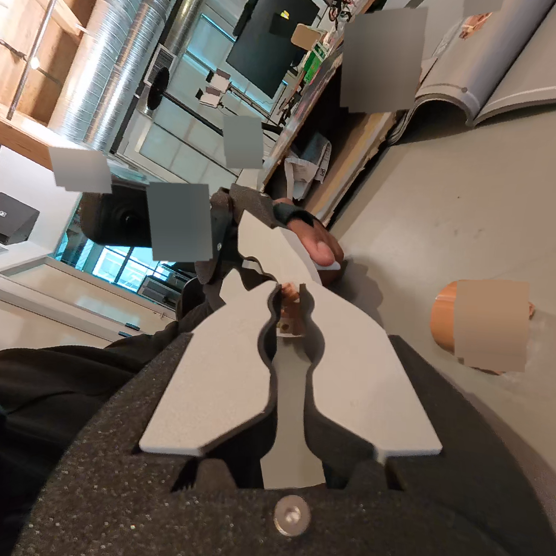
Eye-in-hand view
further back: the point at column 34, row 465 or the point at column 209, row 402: The point at column 34, row 465
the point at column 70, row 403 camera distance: 11.5 inches
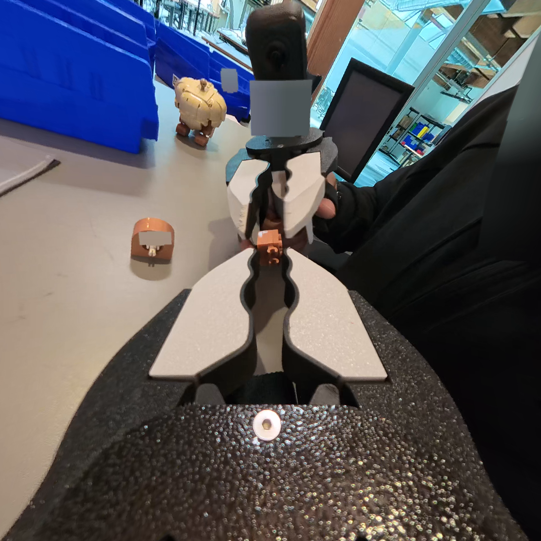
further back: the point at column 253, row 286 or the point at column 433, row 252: The point at column 433, row 252
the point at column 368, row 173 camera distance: 153.6 inches
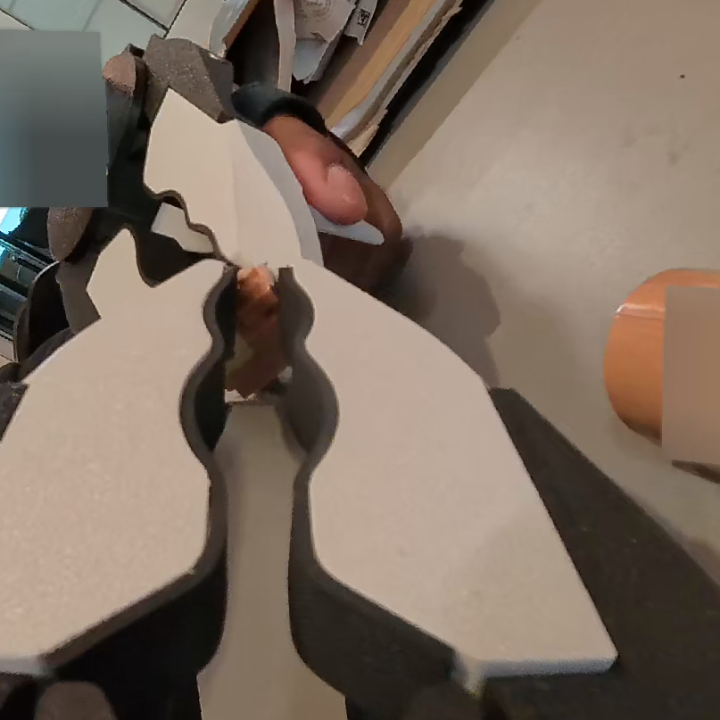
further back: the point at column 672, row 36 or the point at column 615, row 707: The point at column 672, row 36
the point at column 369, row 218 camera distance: 9.5 inches
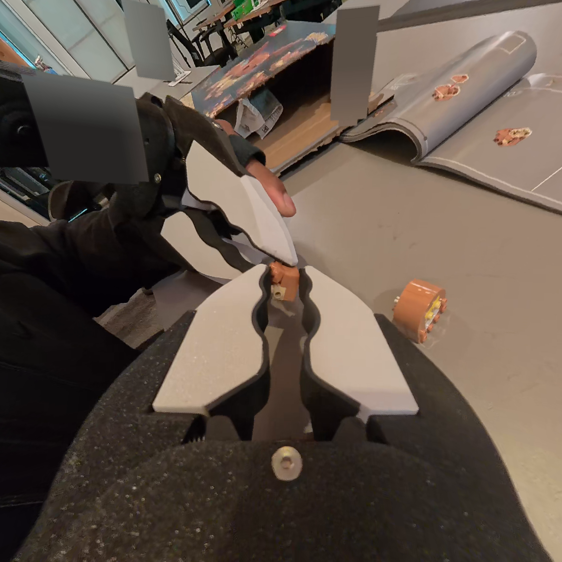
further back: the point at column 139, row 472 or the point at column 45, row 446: The point at column 45, row 446
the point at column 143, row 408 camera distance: 2.5 inches
